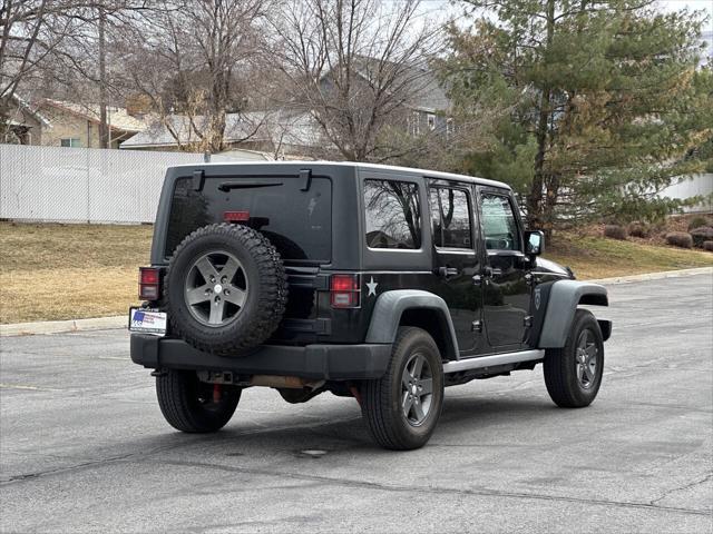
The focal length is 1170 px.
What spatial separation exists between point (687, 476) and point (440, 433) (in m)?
2.13

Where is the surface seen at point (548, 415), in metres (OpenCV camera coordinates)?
(1.66, 1.28, 10.06)

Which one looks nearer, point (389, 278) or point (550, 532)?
point (550, 532)

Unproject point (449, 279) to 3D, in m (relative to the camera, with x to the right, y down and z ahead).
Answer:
(0.70, 0.10, 8.74)

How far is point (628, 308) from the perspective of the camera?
24.1 metres

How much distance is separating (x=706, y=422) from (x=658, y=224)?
33768 mm

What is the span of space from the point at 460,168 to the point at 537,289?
25.7 meters

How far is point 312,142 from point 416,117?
3.15m

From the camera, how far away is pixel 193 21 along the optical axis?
39.9 m

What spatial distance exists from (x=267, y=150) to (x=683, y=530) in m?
42.0

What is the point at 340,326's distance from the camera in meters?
7.73

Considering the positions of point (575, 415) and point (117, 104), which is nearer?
point (575, 415)

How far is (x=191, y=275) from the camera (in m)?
7.85

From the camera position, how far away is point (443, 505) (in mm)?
6539

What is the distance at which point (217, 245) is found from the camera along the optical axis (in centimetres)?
773

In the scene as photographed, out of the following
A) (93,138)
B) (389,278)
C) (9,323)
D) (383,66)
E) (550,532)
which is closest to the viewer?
(550,532)

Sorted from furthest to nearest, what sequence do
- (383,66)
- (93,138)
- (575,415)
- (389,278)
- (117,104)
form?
(93,138) → (117,104) → (383,66) → (575,415) → (389,278)

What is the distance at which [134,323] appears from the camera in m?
8.38

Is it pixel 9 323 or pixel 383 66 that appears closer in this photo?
pixel 9 323

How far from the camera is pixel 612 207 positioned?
37.5 meters

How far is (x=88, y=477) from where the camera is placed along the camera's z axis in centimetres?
727

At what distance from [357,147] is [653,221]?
44.8 feet

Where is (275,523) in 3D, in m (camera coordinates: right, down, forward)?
(-0.42, 1.34, 6.10)
